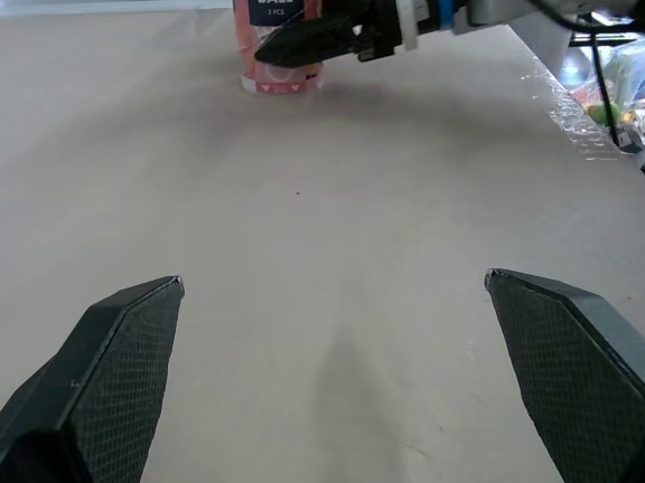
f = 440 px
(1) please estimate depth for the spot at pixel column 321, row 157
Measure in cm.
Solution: 26.7 centimetres
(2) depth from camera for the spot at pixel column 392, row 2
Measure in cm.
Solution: 29.4 centimetres
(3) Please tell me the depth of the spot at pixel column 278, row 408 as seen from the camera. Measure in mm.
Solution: 136 millimetres
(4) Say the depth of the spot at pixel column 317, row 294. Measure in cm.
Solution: 17.5 centimetres
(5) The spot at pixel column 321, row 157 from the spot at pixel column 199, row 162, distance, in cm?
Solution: 7.4 centimetres
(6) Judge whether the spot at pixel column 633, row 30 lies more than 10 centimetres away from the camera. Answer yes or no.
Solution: Yes
